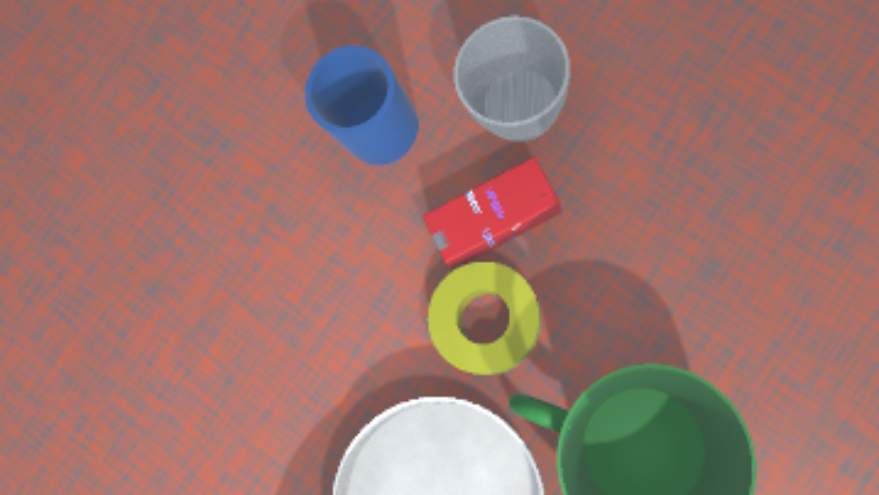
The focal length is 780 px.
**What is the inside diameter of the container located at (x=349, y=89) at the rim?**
46 millimeters

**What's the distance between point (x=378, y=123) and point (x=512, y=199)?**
90 millimeters

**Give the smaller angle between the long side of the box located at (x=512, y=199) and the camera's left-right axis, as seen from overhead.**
26 degrees

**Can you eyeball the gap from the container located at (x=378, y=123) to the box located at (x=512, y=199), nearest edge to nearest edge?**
49 millimeters

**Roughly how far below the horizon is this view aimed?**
74 degrees

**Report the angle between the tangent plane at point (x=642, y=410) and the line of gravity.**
90 degrees

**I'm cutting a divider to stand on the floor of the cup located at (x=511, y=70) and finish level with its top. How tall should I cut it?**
51 millimeters

